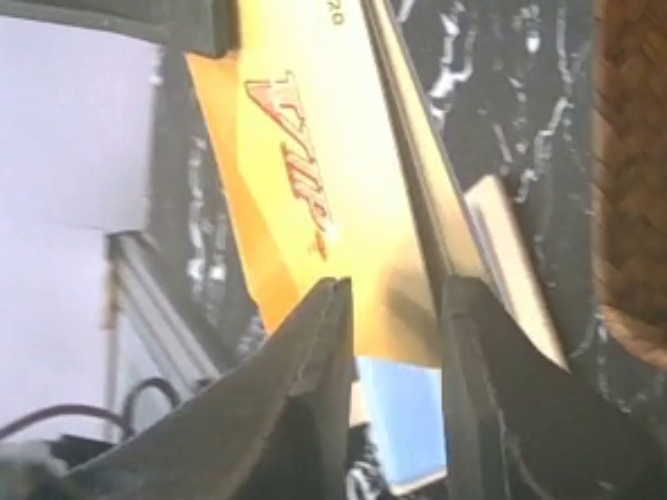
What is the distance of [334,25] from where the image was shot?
14.7 cm

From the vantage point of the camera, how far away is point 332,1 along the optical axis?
14.5cm

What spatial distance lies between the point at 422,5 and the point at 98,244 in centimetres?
53.6

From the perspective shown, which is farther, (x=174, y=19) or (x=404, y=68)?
(x=174, y=19)

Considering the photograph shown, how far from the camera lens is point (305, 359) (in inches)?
4.29

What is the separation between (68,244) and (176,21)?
2.444 feet

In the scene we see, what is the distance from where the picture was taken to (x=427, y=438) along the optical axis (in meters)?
0.460

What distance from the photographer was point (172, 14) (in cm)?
17.1

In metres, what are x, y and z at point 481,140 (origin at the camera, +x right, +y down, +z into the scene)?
(0.063, -0.047, 0.412)

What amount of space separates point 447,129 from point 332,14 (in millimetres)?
292

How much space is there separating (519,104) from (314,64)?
9.74 inches

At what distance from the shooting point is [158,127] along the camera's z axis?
2.586 ft

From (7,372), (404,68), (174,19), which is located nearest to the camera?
(404,68)

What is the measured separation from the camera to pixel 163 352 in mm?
817

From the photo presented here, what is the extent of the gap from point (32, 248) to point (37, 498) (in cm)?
86.9

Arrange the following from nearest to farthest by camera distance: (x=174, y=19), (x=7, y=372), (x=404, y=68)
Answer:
1. (x=404, y=68)
2. (x=174, y=19)
3. (x=7, y=372)

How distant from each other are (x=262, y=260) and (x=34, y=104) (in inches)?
26.43

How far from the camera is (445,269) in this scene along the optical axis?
0.483 ft

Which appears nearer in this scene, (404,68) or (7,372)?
(404,68)

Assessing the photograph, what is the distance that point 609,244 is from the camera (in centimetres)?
24.6

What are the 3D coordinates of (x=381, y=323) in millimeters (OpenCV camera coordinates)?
(8, 12, 159)

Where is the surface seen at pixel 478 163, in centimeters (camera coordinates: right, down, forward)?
(6.3, -3.8, 41.6)
